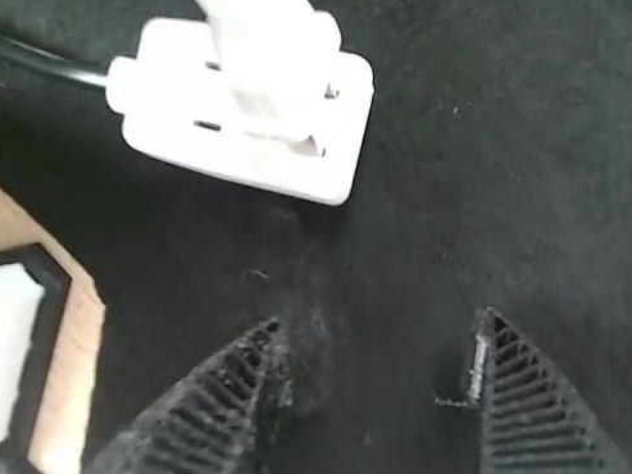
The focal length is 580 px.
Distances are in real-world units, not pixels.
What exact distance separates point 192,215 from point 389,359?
0.06m

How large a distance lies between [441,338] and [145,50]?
9.7cm

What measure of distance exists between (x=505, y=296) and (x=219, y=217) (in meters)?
0.07

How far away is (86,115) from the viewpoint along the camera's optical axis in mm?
147

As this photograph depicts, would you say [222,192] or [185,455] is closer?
[185,455]

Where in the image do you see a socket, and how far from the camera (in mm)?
(263,149), 131 mm

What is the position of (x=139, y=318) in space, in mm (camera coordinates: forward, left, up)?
(156, 47, -22)

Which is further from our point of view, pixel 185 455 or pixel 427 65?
pixel 427 65

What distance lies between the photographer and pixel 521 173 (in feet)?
0.45

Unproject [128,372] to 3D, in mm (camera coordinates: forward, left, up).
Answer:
(159, 50, -37)

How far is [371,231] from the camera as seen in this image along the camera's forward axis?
14.3 cm

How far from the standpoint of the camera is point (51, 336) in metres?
0.16

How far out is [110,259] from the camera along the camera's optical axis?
0.15 meters

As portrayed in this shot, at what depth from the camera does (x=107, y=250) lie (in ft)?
0.50

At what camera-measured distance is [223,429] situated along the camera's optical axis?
0.10 m

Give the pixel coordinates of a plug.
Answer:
(255,14)

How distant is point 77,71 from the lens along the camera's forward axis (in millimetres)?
145

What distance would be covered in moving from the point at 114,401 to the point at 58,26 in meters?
0.10

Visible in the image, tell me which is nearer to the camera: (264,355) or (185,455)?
(185,455)
